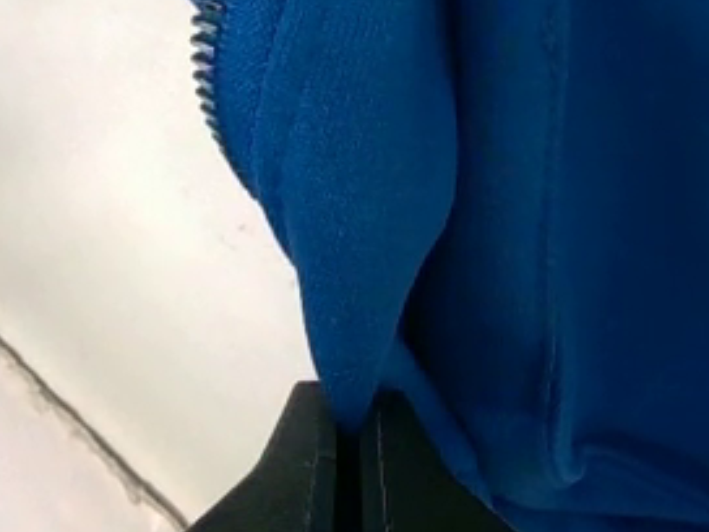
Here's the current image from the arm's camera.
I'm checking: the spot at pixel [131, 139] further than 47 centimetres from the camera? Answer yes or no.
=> No.
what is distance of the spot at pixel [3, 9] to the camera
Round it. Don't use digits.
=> Thirty-eight centimetres.
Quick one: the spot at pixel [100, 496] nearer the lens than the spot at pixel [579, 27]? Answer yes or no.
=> No.
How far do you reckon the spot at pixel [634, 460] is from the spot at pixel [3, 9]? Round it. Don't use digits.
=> Twenty-nine centimetres.
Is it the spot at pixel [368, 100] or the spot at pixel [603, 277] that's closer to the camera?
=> The spot at pixel [368, 100].
